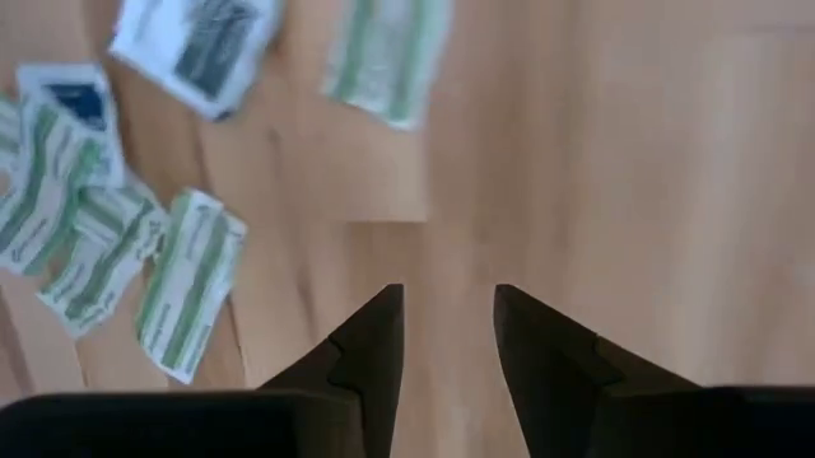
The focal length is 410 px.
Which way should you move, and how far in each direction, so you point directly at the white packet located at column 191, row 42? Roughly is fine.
Left 9 cm and up 7 cm.
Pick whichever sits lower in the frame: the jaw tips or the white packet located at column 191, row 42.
The jaw tips.
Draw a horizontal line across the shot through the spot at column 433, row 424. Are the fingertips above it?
Yes.
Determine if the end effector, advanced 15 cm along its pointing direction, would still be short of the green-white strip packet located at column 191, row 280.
No.
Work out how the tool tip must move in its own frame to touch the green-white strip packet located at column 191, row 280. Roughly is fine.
Left 11 cm, down 3 cm and forward 6 cm.
